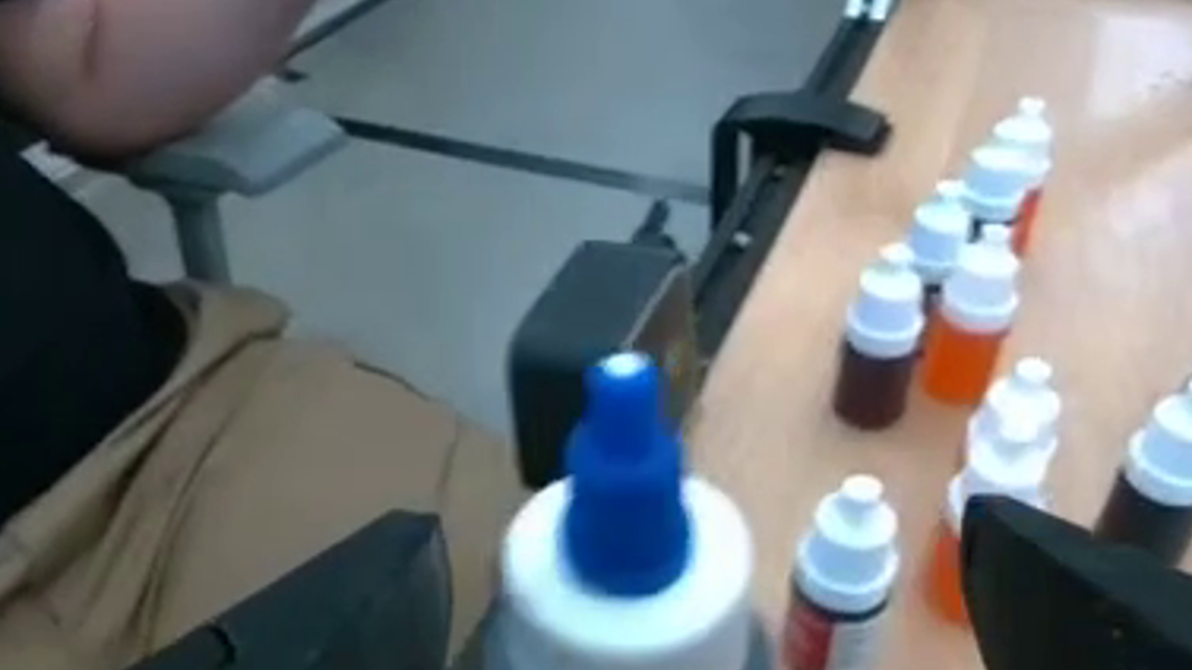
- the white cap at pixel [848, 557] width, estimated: 1.7 cm
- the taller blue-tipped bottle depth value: 10.3 cm
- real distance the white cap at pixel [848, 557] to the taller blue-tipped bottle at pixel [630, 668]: 8.9 cm
